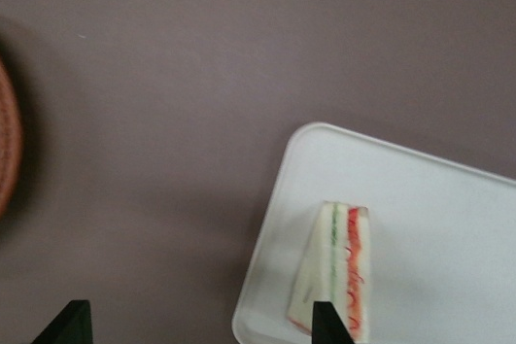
[INFO] fingers to the tray located at (444,249) forward along the tool axis: 236 millimetres.
[INFO] the tray located at (444,249) left or right of hand: Right.
